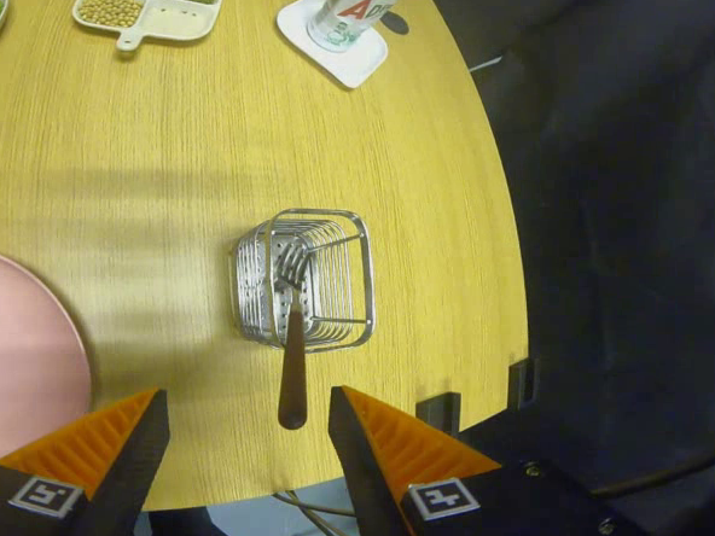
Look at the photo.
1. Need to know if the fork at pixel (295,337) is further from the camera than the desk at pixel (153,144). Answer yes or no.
No
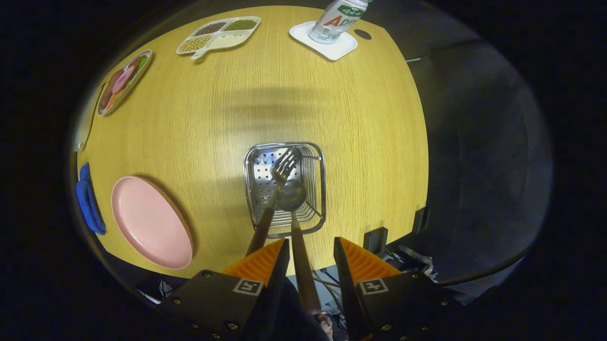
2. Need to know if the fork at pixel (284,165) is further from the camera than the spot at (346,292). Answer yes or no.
Yes
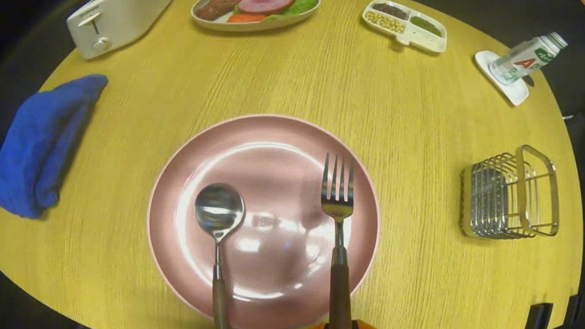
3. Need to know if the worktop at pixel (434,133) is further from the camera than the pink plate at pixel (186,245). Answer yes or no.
Yes
